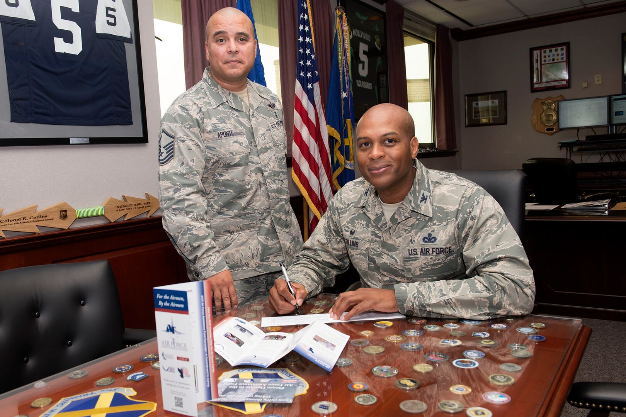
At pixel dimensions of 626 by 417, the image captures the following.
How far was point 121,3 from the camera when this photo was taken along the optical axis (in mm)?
2244

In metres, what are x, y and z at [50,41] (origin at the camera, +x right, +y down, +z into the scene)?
(-1.09, -0.70, 1.96)

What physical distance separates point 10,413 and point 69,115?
1.53 m

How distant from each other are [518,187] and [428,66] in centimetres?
509

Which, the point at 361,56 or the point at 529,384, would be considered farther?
the point at 361,56

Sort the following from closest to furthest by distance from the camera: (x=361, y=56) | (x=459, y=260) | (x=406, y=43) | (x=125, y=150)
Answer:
1. (x=459, y=260)
2. (x=125, y=150)
3. (x=361, y=56)
4. (x=406, y=43)

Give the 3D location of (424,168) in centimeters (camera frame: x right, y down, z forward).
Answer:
(36, -13, 151)

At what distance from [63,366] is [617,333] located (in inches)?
122

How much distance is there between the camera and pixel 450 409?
2.46ft

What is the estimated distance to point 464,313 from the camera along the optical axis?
119 cm

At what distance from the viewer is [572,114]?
19.5ft

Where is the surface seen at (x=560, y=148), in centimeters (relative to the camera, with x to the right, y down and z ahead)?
(325, -80, 620)

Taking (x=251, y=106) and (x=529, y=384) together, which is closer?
(x=529, y=384)

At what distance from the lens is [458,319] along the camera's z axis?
119 cm

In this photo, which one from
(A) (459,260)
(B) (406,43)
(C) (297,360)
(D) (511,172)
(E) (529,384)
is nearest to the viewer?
(E) (529,384)

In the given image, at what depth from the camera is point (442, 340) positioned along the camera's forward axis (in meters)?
1.05

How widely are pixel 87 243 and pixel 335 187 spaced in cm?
199

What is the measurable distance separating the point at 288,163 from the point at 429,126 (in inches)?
137

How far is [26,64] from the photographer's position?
1.89 metres

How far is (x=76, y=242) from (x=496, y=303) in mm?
1771

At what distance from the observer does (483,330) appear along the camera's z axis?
3.62ft

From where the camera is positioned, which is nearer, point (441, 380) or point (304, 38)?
point (441, 380)

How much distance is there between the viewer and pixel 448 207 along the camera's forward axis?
1399mm
